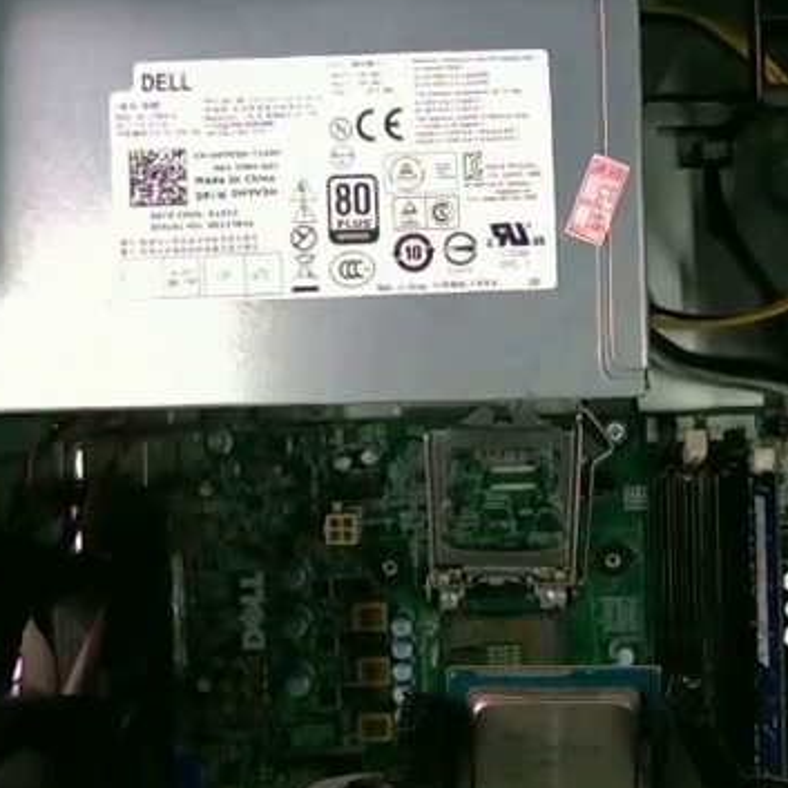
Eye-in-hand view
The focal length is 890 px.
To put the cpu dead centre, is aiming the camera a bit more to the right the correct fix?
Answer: yes
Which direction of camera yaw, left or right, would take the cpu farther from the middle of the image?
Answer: left
